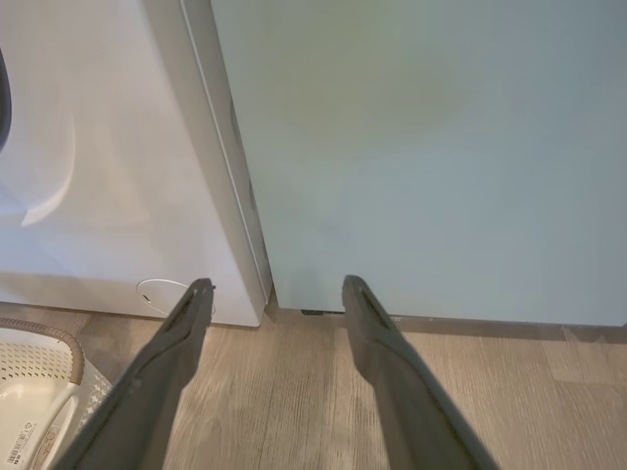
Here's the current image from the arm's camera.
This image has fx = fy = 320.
[INFO] farther object (the surface at (179, 205) | the surface at (377, 130)): the surface at (179, 205)
[INFO] range to the surface at (325, 161): 0.246 m
[INFO] lens-to-surface at (396, 396) distance: 0.067 m
[INFO] the surface at (287, 375) ↔ the surface at (48, 149) distance: 0.394 m
[INFO] nearest pick (the surface at (287, 375), the surface at (48, 149)): the surface at (48, 149)
